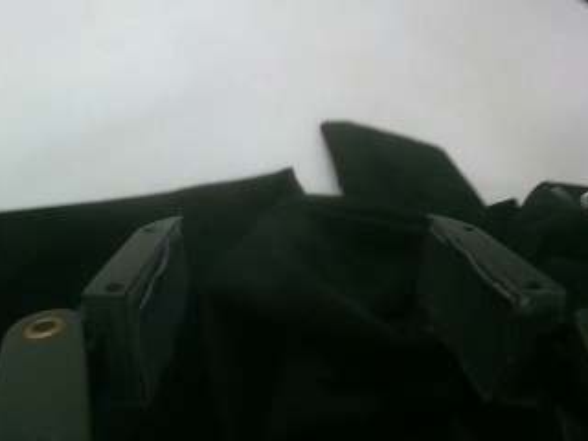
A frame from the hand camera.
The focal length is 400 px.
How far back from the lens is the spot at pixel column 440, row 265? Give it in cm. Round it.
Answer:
The camera is separated from the spot at pixel column 440, row 265 by 9 cm.
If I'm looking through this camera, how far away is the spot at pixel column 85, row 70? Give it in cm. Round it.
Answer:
The spot at pixel column 85, row 70 sits 18 cm from the camera.
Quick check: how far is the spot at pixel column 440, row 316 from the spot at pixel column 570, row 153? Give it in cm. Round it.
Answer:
The distance of the spot at pixel column 440, row 316 from the spot at pixel column 570, row 153 is about 23 cm.
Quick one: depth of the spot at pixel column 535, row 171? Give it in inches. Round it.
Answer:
From the lens, the spot at pixel column 535, row 171 is about 10 in away.
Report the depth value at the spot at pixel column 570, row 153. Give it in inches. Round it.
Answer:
The camera sees the spot at pixel column 570, row 153 at a depth of 10 in.
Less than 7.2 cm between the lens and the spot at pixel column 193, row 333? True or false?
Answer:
False.
